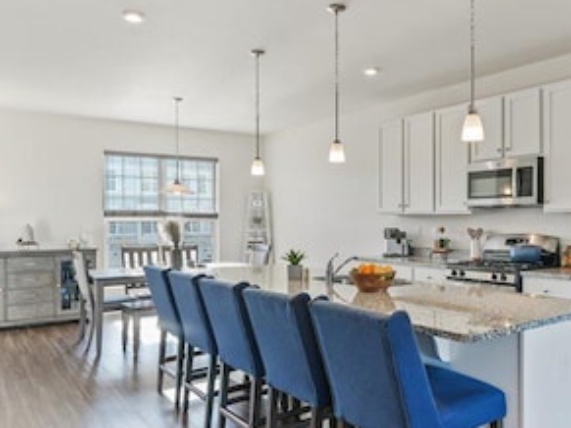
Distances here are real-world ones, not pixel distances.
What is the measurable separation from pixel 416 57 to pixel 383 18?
0.97 metres

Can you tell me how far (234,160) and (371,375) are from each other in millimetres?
6804

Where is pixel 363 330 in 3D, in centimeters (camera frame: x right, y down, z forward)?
(29, 42, 192)

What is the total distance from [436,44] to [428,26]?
406mm

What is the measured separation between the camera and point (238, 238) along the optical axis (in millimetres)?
8558

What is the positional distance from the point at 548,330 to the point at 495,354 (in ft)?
0.80

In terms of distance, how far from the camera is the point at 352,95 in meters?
5.88

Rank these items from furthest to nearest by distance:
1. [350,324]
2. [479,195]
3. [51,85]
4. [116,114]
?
[116,114] > [51,85] > [479,195] > [350,324]

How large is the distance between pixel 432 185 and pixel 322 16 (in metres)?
2.24

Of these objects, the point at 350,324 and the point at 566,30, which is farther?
the point at 566,30

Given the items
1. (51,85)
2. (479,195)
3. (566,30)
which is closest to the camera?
(566,30)

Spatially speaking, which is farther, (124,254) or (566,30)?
(124,254)

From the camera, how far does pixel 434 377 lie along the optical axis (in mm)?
2253

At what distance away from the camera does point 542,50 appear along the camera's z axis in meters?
4.15

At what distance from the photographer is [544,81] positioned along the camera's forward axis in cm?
446

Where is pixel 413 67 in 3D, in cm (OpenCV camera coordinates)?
(117, -132, 478)

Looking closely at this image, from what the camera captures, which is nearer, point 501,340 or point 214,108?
point 501,340

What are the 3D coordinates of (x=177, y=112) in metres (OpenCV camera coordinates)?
(-1.29, -1.26, 7.06)

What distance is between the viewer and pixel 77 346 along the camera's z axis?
5825 mm

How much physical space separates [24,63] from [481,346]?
4.57 meters

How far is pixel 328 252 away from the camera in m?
7.22

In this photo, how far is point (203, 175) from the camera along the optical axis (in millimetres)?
8356

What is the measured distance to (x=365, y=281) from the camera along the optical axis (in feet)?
9.57
